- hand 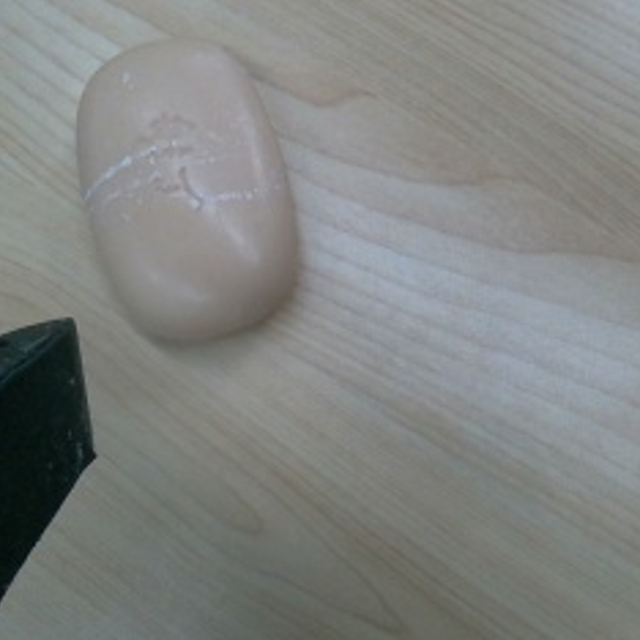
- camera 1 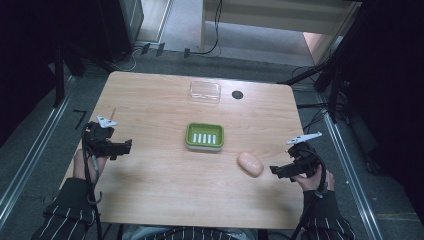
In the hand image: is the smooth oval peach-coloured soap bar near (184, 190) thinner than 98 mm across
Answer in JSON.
{"value": true}
